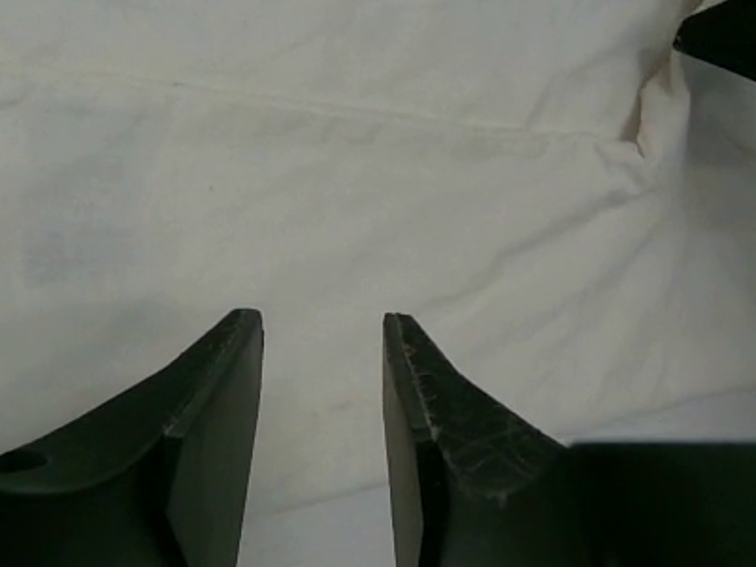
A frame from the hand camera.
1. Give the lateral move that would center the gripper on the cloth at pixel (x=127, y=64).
Maybe 5.6 centimeters to the left.
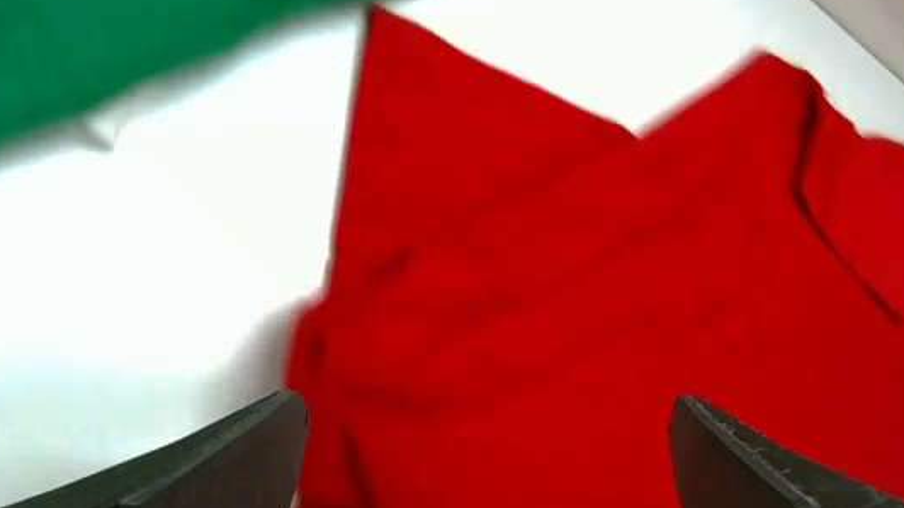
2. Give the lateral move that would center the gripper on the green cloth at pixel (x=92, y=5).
Maybe 11.7 centimeters to the left.
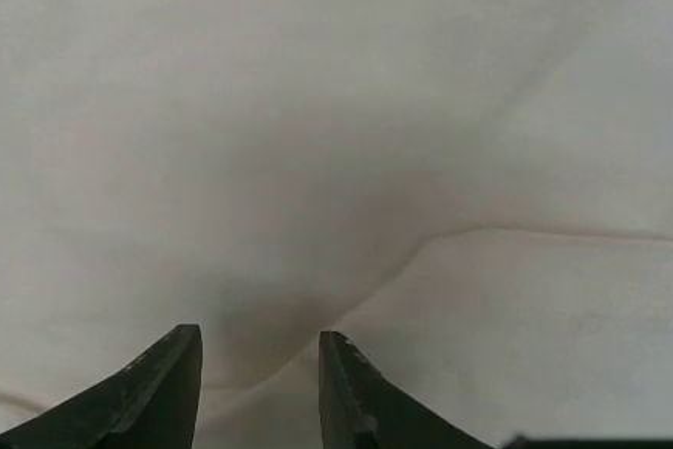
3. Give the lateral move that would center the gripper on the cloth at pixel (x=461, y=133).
Maybe 5.1 centimeters to the right.
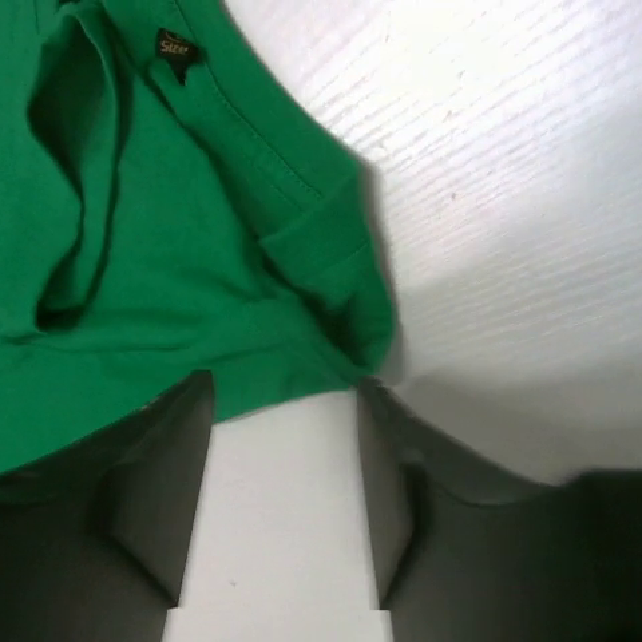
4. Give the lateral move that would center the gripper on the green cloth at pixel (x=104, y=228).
Maybe 7.6 centimeters to the left.
